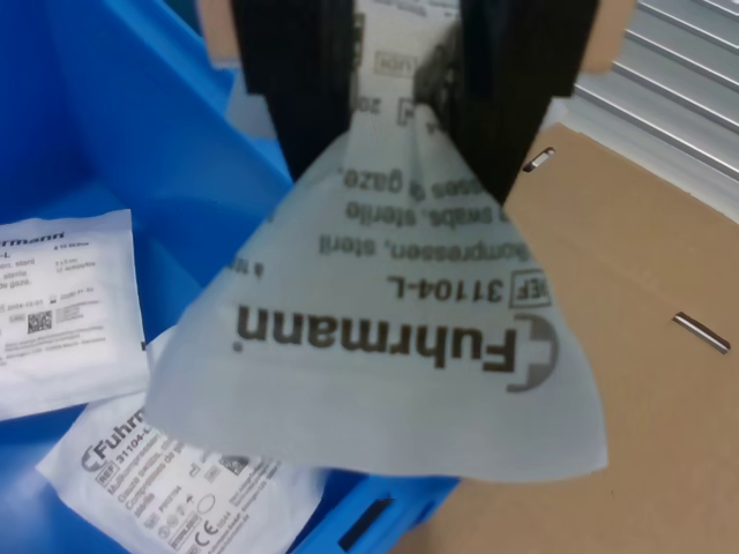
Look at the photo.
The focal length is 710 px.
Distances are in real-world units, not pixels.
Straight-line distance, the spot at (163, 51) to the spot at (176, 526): fifteen centimetres.
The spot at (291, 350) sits nine centimetres from the camera.
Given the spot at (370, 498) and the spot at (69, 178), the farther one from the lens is the spot at (69, 178).
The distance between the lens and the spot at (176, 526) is twenty-three centimetres.
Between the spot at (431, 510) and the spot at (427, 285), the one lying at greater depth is the spot at (431, 510).
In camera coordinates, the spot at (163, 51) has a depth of twenty-two centimetres.
